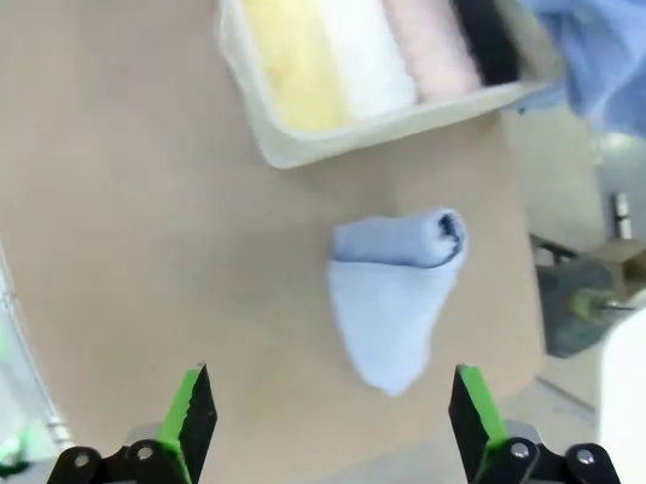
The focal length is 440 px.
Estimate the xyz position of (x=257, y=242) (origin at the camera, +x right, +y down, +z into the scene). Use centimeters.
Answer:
(-6.6, 0.0, 44.2)

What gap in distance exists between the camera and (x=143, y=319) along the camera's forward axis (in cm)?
42.4

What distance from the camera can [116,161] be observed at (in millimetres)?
408

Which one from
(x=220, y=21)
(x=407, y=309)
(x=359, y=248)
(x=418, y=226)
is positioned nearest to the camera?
(x=418, y=226)

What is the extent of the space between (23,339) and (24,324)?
0.179 metres

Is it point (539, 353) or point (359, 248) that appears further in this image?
point (539, 353)

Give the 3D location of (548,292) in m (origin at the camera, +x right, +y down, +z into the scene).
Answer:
(0.645, 0.140, 1.131)

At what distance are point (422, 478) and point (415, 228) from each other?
1.599m

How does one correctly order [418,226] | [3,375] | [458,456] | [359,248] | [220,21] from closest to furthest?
[418,226] → [359,248] → [220,21] → [3,375] → [458,456]

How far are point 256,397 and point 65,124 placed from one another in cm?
35.9

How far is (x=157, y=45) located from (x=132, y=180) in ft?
0.480

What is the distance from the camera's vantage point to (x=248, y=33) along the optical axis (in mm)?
292

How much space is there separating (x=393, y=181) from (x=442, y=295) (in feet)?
0.562

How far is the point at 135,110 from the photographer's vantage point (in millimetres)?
408

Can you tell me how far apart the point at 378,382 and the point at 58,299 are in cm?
35.5

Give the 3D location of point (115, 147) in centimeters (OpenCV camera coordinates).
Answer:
(-21.2, -9.8, 40.7)

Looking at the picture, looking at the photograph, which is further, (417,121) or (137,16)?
(137,16)

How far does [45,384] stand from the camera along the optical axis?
40.5 centimetres

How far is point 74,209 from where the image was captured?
1.318 feet

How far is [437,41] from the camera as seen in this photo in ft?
1.188

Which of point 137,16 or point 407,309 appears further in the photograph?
point 137,16

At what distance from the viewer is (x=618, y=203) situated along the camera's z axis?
1580 mm

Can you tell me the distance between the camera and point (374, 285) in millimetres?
354
